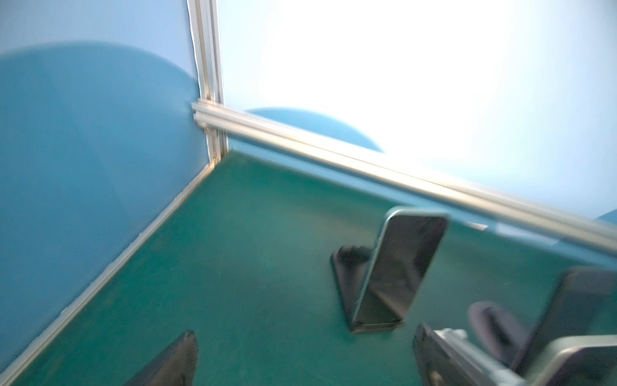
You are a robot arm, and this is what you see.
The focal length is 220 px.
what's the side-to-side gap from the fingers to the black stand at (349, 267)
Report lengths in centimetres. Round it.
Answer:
Right 7 cm
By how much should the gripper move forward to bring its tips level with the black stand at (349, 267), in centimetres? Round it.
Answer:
19 cm
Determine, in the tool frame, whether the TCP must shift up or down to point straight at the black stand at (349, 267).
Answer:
Down
